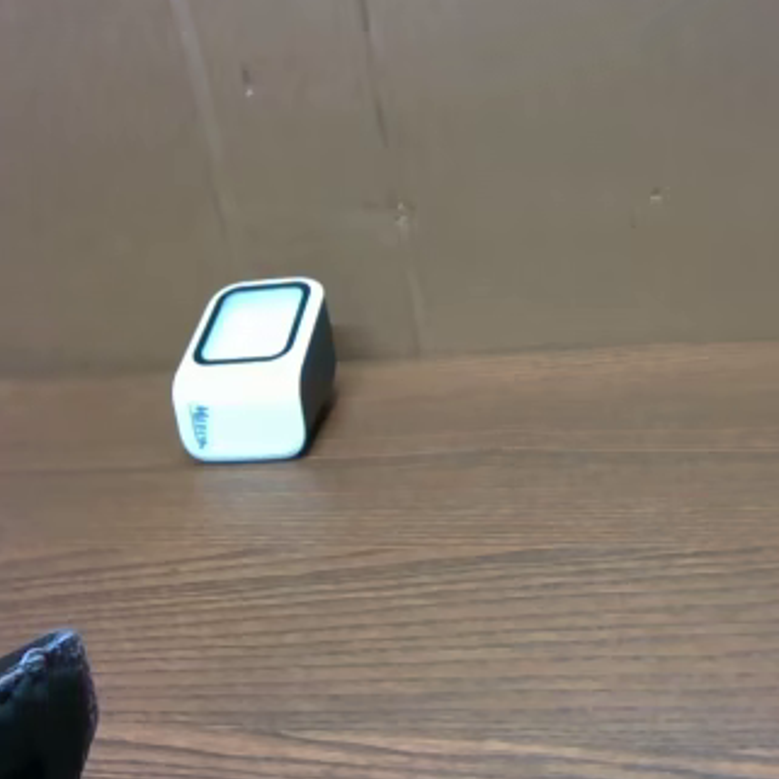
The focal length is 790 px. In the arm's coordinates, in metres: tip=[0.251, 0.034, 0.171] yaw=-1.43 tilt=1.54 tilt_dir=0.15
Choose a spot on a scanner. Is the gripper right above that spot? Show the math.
Scanner: pixel (256, 372)
Going straight down, the gripper lands: below the picture
Offset right in the picture ≈ -0.159 m
Offset up in the picture ≈ 0.392 m
Picture right, in the arm's axes = (cos(yaw), sin(yaw)) = (cos(-1.43), sin(-1.43)) = (0.140, -0.990)
Picture up, in the arm's axes = (-sin(yaw), cos(yaw)) = (0.990, 0.140)
Move = offset right × picture right + offset up × picture up = -0.159 × (0.140, -0.990) + 0.392 × (0.990, 0.140) = (0.366, 0.212) m
New position = tip + move = (0.251, 0.034) + (0.366, 0.212) = (0.617, 0.246) m
Length of the move = √(0.366² + 0.212²) = 0.423 m
Lined up (within 0.02 m)? 0.423 ≥ 0.02, so no
